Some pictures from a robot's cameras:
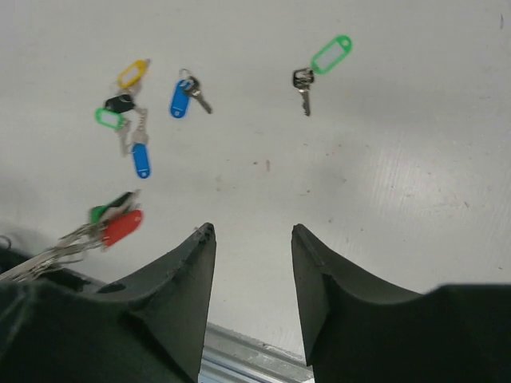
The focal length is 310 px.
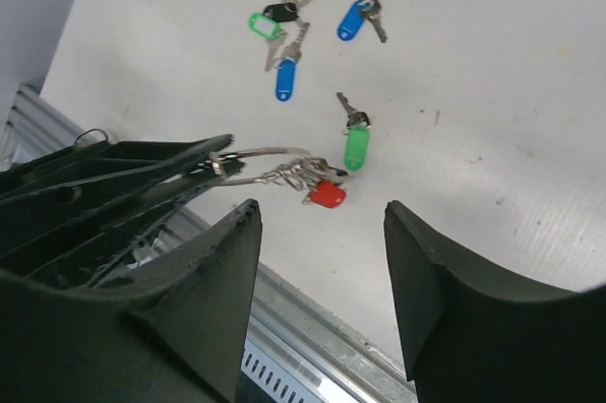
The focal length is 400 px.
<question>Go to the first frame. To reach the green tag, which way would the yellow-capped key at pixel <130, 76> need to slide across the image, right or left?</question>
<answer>Right</answer>
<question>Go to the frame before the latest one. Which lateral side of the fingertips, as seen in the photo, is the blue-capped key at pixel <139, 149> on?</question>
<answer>Left</answer>
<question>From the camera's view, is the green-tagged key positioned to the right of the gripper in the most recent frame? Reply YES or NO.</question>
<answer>YES</answer>
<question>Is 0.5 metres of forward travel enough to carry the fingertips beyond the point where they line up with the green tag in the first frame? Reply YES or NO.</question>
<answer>YES</answer>
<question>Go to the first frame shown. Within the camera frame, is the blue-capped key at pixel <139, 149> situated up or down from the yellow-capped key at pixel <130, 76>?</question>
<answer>Down</answer>
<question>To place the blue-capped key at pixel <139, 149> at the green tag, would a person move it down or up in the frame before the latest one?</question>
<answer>Up</answer>
